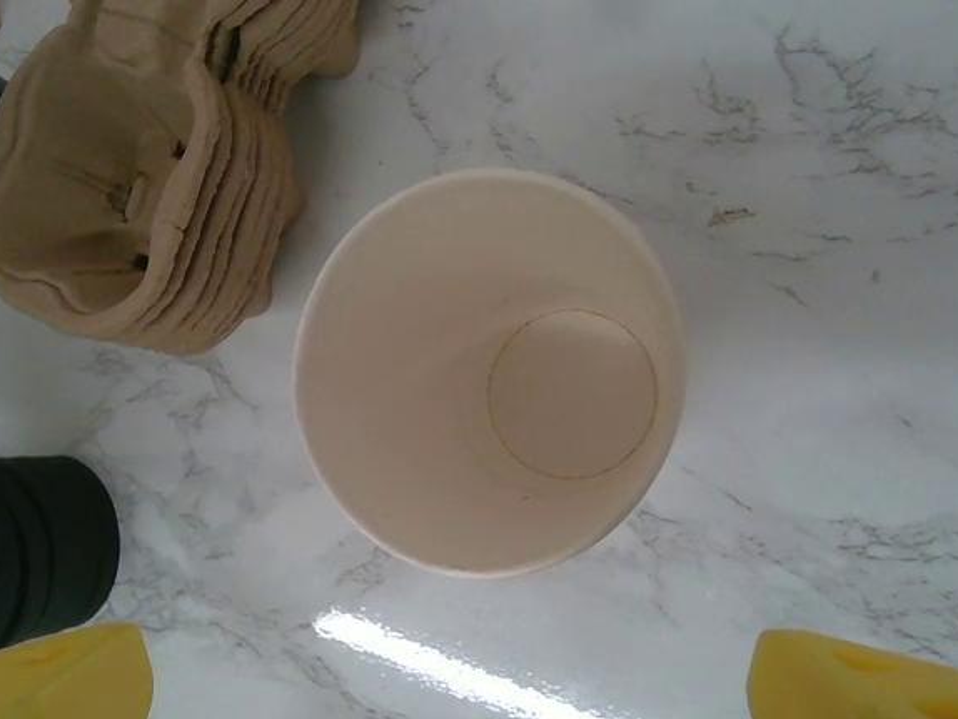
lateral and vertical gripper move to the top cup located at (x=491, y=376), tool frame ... right by 1.5 centimeters, down by 2.2 centimeters
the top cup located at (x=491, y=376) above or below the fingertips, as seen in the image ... above
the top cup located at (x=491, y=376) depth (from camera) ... 25.0 centimeters
